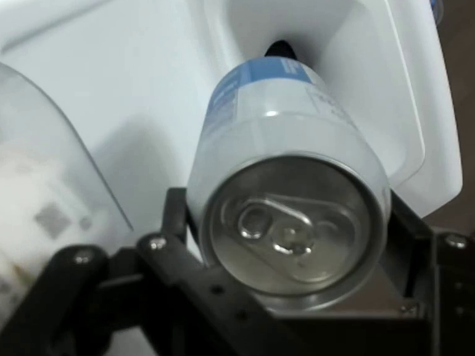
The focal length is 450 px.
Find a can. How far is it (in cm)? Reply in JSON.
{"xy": [290, 190], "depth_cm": 14.3}
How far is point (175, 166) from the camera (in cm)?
33.1
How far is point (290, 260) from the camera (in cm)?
14.9
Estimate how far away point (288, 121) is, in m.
0.148
